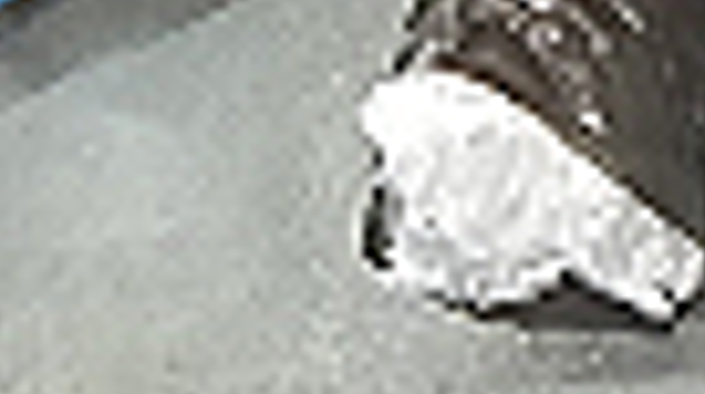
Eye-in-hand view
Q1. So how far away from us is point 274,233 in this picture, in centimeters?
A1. ~116.6 centimeters

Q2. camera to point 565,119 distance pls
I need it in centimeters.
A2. ~59.6 centimeters

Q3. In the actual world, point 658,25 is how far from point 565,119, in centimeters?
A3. ~11.1 centimeters

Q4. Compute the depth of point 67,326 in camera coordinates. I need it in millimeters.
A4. ~1500 millimeters

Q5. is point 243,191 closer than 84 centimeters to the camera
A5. No

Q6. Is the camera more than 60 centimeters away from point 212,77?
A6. Yes

